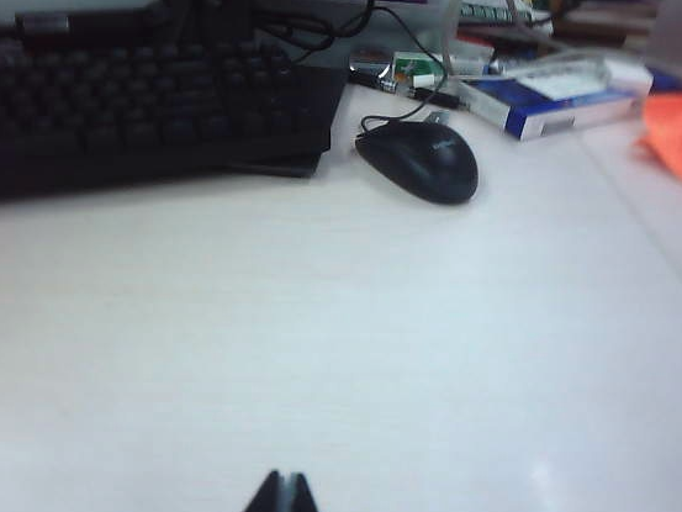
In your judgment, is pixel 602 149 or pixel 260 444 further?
pixel 602 149

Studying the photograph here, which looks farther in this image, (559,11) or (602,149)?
(559,11)

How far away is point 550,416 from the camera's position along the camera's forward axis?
0.257 m

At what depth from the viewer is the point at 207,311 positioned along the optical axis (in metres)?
0.298

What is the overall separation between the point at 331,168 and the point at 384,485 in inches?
10.20

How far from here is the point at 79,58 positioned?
42.2 centimetres

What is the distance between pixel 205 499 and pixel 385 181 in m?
0.264

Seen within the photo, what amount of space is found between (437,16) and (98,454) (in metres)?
0.492

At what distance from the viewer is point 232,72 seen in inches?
17.00

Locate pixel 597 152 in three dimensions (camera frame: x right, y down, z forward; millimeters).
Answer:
(219, -89, 480)

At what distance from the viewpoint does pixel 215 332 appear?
0.286 metres

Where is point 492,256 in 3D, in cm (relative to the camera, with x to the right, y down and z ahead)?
(9.5, 0.0, 35.2)

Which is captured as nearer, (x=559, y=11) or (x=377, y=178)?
(x=377, y=178)

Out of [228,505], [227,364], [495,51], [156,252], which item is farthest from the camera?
[495,51]

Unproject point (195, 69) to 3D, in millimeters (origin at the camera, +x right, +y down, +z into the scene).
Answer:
(-110, -141, 426)

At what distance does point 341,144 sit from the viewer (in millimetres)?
460

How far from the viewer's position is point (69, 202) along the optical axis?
1.211ft

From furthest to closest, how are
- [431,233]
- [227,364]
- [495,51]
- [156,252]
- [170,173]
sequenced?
[495,51] → [170,173] → [431,233] → [156,252] → [227,364]

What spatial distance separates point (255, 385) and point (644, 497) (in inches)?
6.71

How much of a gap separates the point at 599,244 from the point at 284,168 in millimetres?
222

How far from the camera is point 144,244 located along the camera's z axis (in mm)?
340

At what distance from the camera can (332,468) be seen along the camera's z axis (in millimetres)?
231

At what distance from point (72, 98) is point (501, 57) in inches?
16.99
